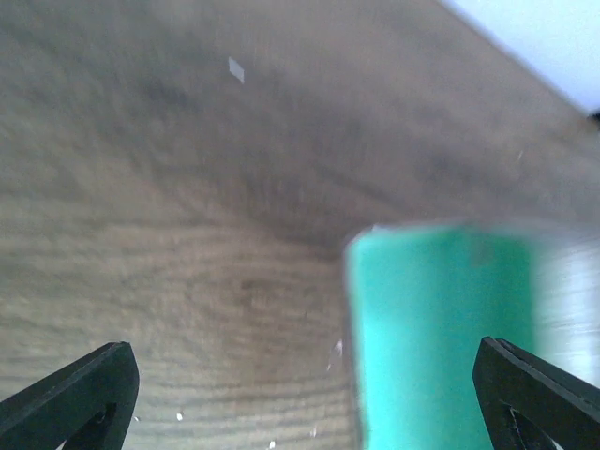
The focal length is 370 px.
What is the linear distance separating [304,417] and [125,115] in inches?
9.48

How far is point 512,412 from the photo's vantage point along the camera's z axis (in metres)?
0.081

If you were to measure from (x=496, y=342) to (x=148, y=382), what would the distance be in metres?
0.198

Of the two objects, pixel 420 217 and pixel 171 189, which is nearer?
pixel 171 189

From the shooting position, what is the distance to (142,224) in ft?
0.751

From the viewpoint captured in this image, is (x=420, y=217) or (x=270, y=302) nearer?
(x=270, y=302)

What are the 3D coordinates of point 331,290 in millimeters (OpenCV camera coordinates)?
(22, 50, 298)

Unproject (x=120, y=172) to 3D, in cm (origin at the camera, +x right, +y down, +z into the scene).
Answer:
(-11.4, -3.4, 22.7)

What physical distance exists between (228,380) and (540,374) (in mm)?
206

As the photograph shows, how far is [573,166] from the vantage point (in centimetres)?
61.4

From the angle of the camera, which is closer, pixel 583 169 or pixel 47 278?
pixel 47 278

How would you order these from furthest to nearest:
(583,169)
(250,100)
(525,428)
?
(583,169) > (250,100) > (525,428)

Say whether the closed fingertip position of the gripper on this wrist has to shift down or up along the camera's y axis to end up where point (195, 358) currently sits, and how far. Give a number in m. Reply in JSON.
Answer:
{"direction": "down", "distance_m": 0.048}

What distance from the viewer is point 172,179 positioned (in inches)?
9.63

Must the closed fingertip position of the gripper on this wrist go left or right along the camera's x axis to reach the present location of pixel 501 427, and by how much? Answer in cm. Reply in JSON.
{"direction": "right", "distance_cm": 4.4}

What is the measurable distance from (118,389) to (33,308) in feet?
0.472

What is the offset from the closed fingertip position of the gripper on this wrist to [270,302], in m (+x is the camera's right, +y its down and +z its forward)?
(-0.025, 0.019, 0.171)

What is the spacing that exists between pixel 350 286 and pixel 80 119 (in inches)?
8.93

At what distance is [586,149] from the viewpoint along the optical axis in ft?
2.168

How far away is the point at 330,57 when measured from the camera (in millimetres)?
348

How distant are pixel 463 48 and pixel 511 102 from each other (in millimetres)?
116

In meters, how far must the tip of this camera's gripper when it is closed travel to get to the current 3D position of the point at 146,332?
0.158

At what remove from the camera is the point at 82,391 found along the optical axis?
0.240 ft

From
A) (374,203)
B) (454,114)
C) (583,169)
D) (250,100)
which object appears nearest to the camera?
(250,100)

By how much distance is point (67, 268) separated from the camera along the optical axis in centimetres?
20.3

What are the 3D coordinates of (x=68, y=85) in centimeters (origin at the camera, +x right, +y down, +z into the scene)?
(-14.3, -8.7, 22.1)

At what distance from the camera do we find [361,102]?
0.359m
